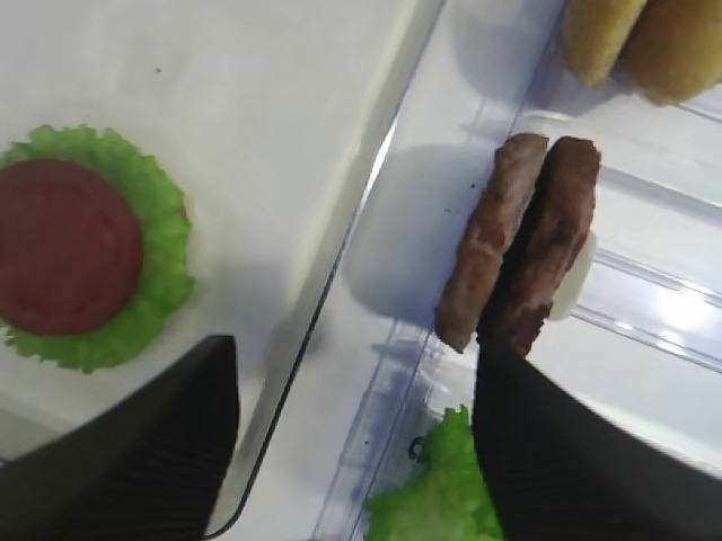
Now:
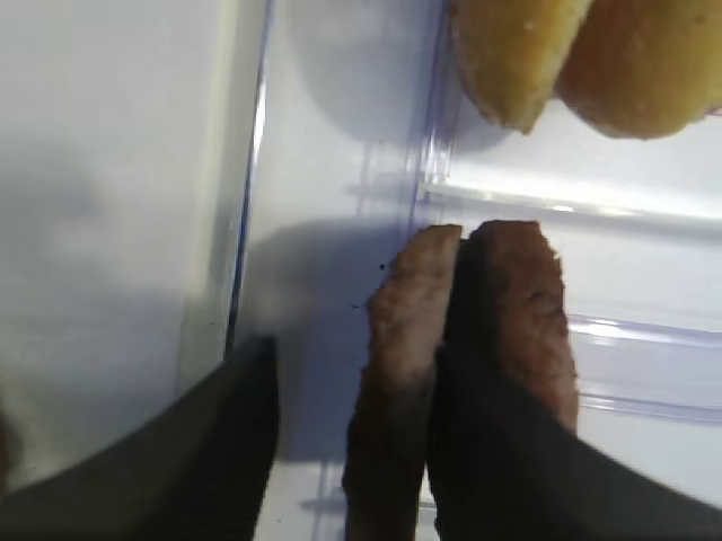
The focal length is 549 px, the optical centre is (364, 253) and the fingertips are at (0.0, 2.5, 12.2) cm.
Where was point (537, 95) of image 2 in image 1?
[610, 51]
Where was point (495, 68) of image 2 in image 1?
[588, 27]
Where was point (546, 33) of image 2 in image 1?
[621, 9]
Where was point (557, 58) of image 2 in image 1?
[626, 25]
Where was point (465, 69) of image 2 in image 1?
[567, 35]
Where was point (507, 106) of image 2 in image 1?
[589, 56]
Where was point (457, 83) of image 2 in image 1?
[560, 61]
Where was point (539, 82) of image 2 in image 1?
[612, 41]
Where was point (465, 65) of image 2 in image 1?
[567, 32]
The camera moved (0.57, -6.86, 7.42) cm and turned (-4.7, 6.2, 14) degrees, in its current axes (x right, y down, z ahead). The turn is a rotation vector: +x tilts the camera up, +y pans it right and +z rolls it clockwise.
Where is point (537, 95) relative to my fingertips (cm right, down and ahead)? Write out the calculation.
Same point in image 1: (610, 51)
Lens distortion: small
Without the rotation = (610, 51) rotated by (4.7, -6.2, -14) degrees = (489, -40)
Disparity in y = -40 − 95 = -135 px
Pixels from centre = -40 − 253 = -293 px
Depth = (focal length × move down − pixels from centre × move ahead) ÷ disparity = (549 × (-6.86) − (-293) × 7.42) ÷ (-135) = (-3766.14 − (-2174.06)) ÷ (-135) = -1592.08 ÷ (-135) = 11.8 cm
Right of the camera = (x − centre x) × depth ÷ focal length = (537 − 364) × 11.8 ÷ 549 = 3.7 cm
Down from the camera = (y − centre y) × depth ÷ focal length = (95 − 253) × 11.8 ÷ 549 = -3.4 cm
From the fingertips = (right, down, depth) − fingertips = (3.7, -3.4, 11.8) − (0.0, 2.5, 12.2) = (3.7, -5.9, -0.4) cm
Is that point where the fingertips would close? no
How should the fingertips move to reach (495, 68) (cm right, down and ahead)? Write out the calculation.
Same point in image 1: (588, 27)
Lens distortion: small
Without the rotation = (588, 27) rotated by (4.7, -6.2, -14) degrees = (463, -60)
Disparity in y = -60 − 68 = -128 px
Pixels from centre = -60 − 253 = -313 px
Depth = (focal length × move down − pixels from centre × move ahead) ÷ disparity = (549 × (-6.86) − (-313) × 7.42) ÷ (-128) = (-3766.14 − (-2322.46)) ÷ (-128) = -1443.68 ÷ (-128) = 11.3 cm
Right of the camera = (x − centre x) × depth ÷ focal length = (495 − 364) × 11.3 ÷ 549 = 2.7 cm
Down from the camera = (y − centre y) × depth ÷ focal length = (68 − 253) × 11.3 ÷ 549 = -3.8 cm
From the fingertips = (right, down, depth) − fingertips = (2.7, -3.8, 11.3) − (0.0, 2.5, 12.2) = (2.7, -6.3, -0.9) cm
Is that point where the fingertips would close? no
